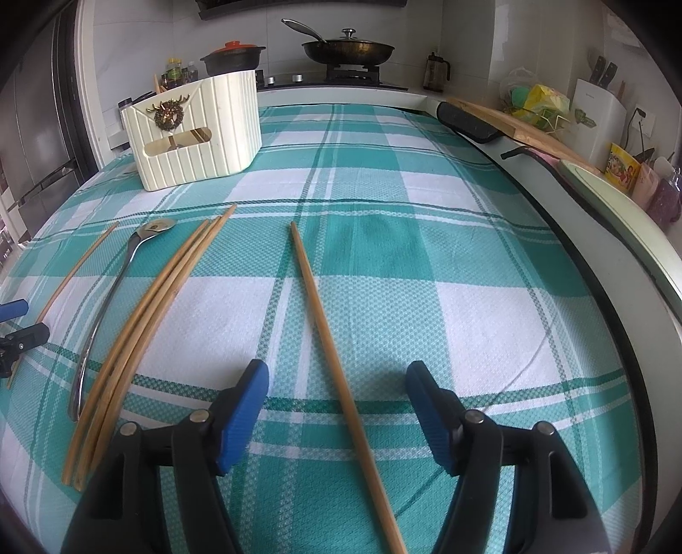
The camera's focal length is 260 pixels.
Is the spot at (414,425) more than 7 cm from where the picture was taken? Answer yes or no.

yes

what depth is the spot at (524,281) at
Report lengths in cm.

16.2 cm

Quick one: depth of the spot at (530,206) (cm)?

24.4 cm

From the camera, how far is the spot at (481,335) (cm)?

13.4 cm

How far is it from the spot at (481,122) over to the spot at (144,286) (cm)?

49.3 cm

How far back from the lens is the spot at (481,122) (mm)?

310 mm

